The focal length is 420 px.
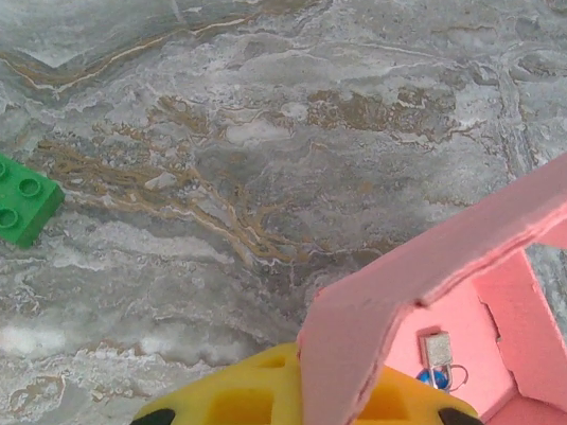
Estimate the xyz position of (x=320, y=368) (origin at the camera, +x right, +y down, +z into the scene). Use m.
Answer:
(0.006, 0.027, 0.071)

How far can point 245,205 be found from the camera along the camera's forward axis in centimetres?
23.8

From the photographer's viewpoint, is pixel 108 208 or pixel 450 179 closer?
pixel 108 208

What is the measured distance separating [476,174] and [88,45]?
26.3 centimetres

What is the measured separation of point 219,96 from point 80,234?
0.360 feet

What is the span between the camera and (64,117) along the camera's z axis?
0.726ft

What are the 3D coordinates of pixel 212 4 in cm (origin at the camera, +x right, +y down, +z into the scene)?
(-4.5, -13.2, 26.5)

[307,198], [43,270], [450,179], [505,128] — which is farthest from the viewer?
[505,128]

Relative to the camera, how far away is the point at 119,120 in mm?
229

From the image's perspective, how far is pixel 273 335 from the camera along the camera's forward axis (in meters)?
0.22

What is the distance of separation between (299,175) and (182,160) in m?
0.07

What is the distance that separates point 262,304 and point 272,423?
0.17 m

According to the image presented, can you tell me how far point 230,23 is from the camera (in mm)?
265

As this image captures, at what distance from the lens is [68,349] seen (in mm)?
196

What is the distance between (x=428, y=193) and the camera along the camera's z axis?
0.908 ft

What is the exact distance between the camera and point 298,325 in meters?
0.23

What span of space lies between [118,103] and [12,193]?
74 mm

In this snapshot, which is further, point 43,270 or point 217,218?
point 217,218

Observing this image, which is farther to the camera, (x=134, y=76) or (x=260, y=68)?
(x=260, y=68)

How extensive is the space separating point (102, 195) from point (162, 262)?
0.05 metres

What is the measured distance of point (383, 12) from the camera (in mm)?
306

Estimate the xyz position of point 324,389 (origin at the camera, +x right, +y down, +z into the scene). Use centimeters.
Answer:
(0.7, 2.8, 6.6)

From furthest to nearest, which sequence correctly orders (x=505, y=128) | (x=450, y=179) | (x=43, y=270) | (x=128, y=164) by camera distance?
(x=505, y=128)
(x=450, y=179)
(x=128, y=164)
(x=43, y=270)
